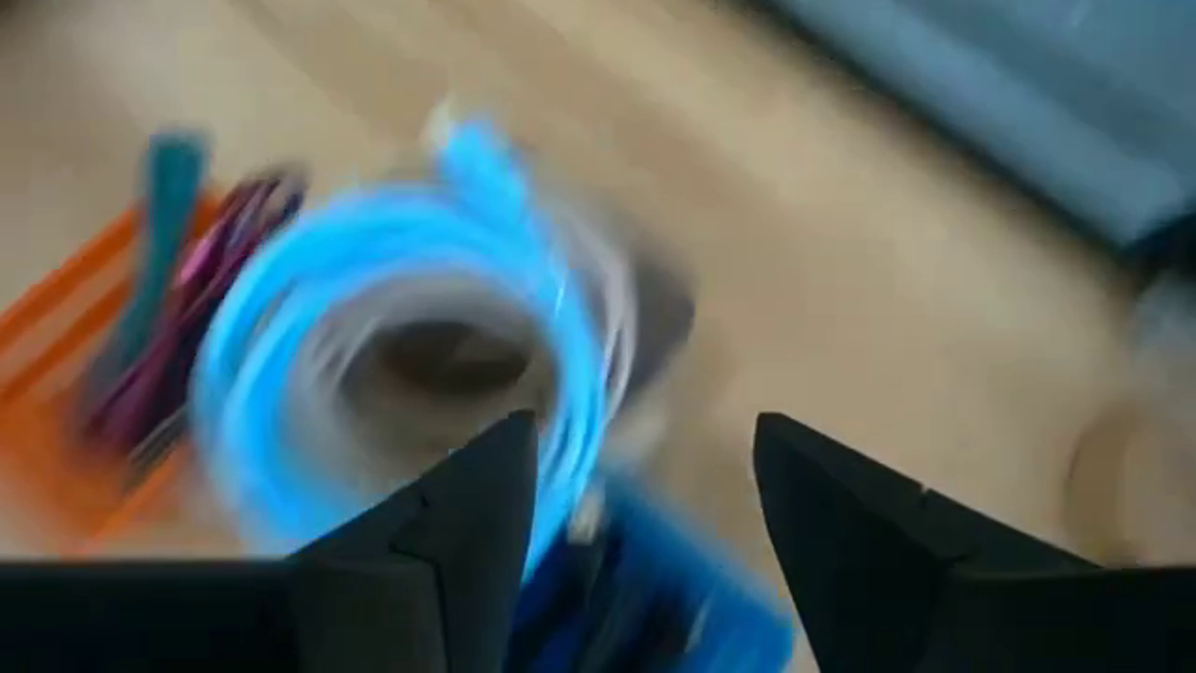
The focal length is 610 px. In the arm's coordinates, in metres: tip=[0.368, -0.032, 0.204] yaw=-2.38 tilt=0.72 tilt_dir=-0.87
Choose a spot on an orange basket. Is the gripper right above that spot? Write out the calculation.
Orange basket: pixel (68, 477)
Where the gripper would land: (597, 511)
Offset right in the image ≈ -0.246 m
Offset up in the image ≈ 0.014 m
Image right, in the arm's axes = (cos(yaw), sin(yaw)) = (cos(-2.38), sin(-2.38)) = (-0.724, -0.690)
Image up, in the arm's axes = (-sin(yaw), cos(yaw)) = (0.690, -0.724)
Move = offset right × image right + offset up × image up = -0.246 × (-0.724, -0.690) + 0.014 × (0.690, -0.724) = (0.188, 0.160) m
New position = tip + move = (0.368, -0.032) + (0.188, 0.160) = (0.556, 0.128) m
Distance to move = √(0.188² + 0.160²) = 0.247 m
Lined up (within 0.02 m)? 0.247 ≥ 0.02, so no
